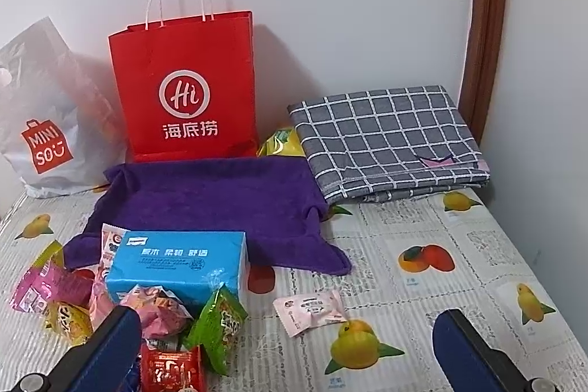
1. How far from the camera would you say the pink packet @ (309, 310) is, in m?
0.363 m.
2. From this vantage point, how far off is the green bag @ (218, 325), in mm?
314 mm.
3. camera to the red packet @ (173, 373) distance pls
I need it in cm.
29.3 cm.
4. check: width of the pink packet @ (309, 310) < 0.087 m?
Yes.
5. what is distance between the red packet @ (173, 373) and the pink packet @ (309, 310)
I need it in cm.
15.6 cm.
